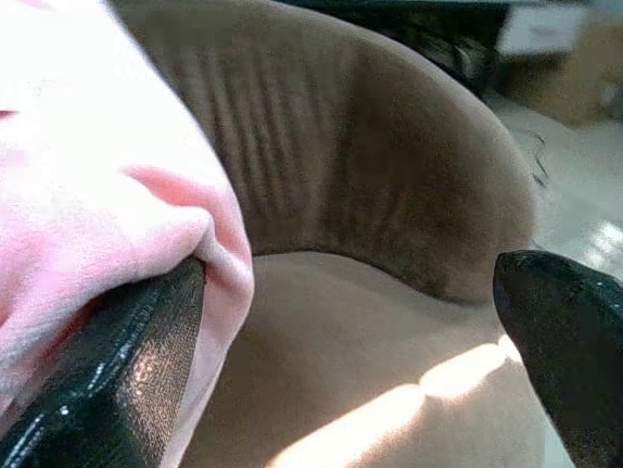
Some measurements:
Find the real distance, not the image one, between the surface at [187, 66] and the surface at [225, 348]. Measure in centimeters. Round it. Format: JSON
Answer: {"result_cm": 55}
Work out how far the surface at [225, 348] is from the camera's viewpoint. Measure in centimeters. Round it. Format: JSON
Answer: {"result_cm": 13}
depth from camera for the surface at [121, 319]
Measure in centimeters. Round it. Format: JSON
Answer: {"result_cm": 7}
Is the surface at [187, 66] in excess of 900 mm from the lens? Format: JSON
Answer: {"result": false}
